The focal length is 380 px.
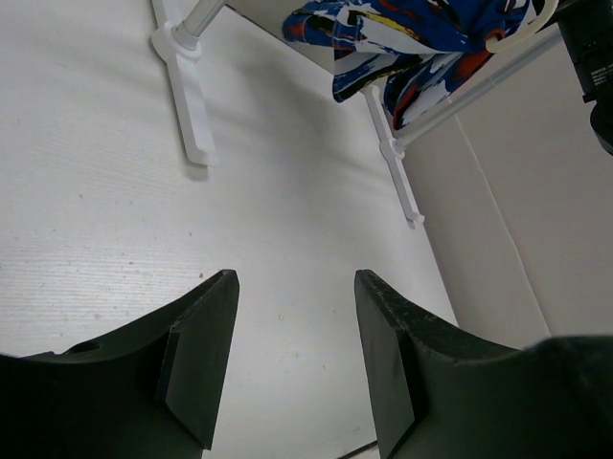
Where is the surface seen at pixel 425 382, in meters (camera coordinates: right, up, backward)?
(0.019, -0.024, -0.061)

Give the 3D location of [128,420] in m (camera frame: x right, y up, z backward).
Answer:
(-0.031, -0.032, -0.064)

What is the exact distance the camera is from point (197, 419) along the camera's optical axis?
0.098m

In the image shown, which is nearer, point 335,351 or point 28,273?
point 28,273

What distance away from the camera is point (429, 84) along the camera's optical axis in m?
0.487

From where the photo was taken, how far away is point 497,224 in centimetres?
79.1

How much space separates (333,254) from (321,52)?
0.484 meters

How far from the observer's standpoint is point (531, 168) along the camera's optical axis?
757 millimetres

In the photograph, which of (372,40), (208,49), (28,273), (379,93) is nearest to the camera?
(28,273)

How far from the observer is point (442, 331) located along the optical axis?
83 mm

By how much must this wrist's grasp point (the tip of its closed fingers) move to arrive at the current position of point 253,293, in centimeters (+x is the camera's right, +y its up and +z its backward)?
(-5.7, -4.9, -26.9)

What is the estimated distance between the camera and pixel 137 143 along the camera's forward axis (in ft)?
1.290

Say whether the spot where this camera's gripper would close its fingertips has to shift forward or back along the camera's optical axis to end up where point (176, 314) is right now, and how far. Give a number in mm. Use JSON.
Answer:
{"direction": "back", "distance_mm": 54}

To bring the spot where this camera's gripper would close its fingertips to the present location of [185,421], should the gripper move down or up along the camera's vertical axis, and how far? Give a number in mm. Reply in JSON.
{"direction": "down", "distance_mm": 28}

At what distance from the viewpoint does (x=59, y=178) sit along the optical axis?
32.3 cm

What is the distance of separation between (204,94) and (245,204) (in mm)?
165

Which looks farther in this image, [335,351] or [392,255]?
[392,255]

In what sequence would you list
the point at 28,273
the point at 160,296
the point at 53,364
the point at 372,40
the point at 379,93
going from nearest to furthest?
the point at 53,364 → the point at 28,273 → the point at 160,296 → the point at 372,40 → the point at 379,93

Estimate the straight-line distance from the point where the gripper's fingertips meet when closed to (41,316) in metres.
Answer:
0.232

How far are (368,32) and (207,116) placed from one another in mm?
229

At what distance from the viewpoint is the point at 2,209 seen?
283 mm

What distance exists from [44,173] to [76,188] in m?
0.026

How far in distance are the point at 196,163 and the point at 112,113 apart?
0.328ft

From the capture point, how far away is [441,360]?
58mm

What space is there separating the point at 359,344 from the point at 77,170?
0.388m

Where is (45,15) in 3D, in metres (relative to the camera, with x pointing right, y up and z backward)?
(-0.270, 0.225, -0.381)

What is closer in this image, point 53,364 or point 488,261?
point 53,364
